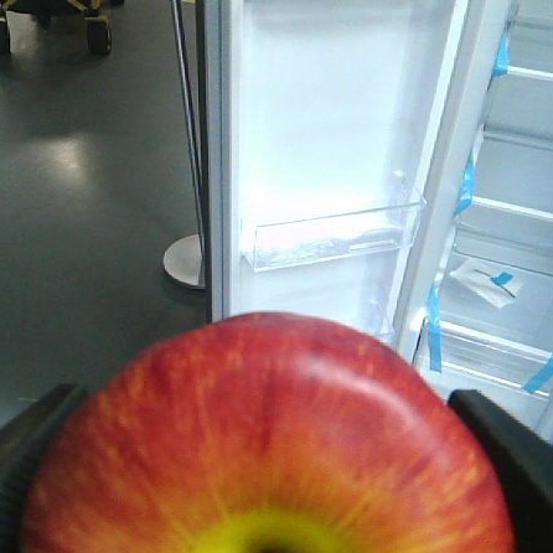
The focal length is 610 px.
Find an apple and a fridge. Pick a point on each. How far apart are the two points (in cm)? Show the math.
Apple: at (268, 455), depth ≈ 8.0 cm
Fridge: at (437, 174), depth ≈ 98.0 cm
Offset in the image plane ≈ 32.5 cm
Depth offset = 98.0 − 8.0 = 90.0 cm
Total distance = √(offset in the image plane² + depth offset²) = √(32.5² + 90.0²) = 95.7 cm
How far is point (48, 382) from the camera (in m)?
1.570
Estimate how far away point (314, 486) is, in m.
0.080
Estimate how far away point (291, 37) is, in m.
0.782
